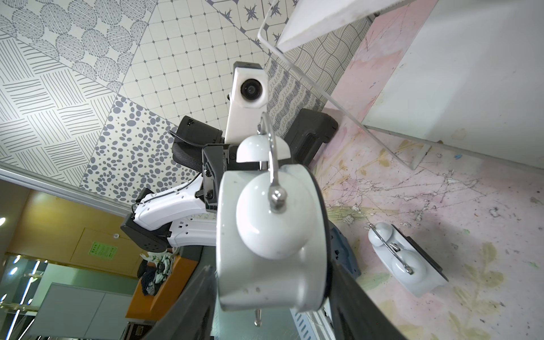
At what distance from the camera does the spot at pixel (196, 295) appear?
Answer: About 0.073 metres.
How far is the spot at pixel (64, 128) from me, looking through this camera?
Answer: About 0.553 metres.
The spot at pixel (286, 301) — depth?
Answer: About 0.084 metres.
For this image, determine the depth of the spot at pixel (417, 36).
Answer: About 0.274 metres.
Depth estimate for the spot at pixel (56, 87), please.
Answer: About 0.517 metres.
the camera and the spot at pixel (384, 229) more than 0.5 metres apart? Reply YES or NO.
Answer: NO.
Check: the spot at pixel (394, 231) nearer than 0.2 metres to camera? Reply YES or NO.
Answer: NO.
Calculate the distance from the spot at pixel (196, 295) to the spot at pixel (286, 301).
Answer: About 0.038 metres.
